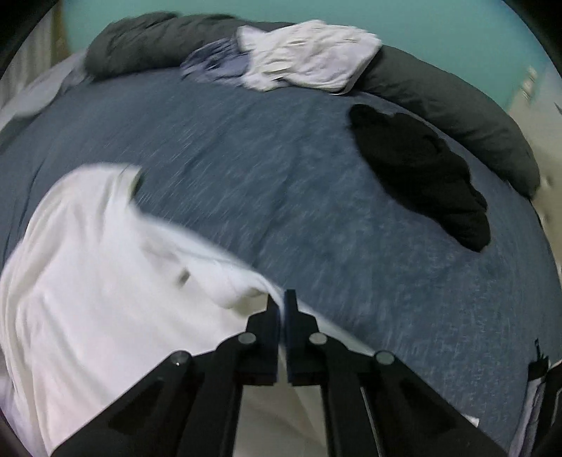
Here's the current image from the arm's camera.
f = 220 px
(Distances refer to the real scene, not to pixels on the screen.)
pixel column 154, row 301–pixel column 289, row 143 distance: 234 millimeters
more distant: pixel column 411, row 271 or pixel column 289, row 143: Pixel column 289, row 143
pixel column 154, row 301 distance from lens: 132 millimeters
